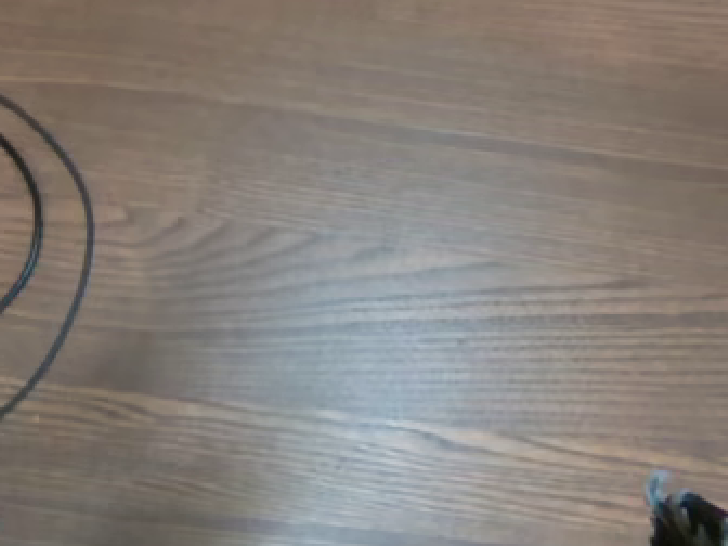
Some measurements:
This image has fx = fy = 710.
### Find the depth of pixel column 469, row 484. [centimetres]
Roughly 47.7 centimetres

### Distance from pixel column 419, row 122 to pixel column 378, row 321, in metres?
Roughly 0.152 metres

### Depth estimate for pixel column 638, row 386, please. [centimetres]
Roughly 51.2 centimetres

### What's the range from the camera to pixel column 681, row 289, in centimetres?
Roughly 53.4 centimetres

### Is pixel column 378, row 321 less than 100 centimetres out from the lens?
Yes

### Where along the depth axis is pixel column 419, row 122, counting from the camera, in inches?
Roughly 20.6 inches

